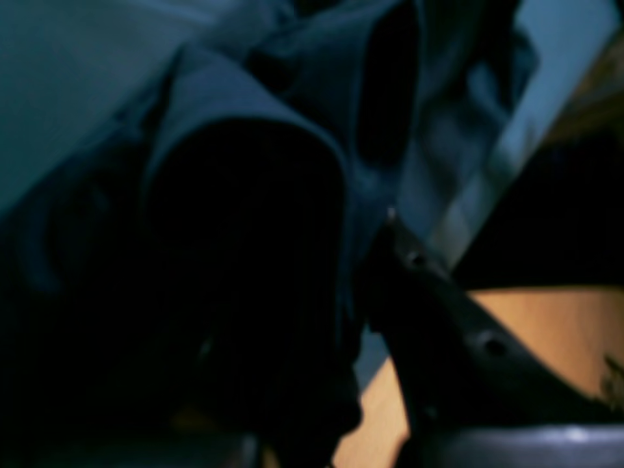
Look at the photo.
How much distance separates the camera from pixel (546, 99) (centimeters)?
32.1
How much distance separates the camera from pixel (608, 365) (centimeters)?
146.8
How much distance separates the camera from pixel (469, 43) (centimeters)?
26.5
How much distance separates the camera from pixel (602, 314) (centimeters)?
150.7
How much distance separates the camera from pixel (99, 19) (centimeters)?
17.5
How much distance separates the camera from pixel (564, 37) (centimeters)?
35.2
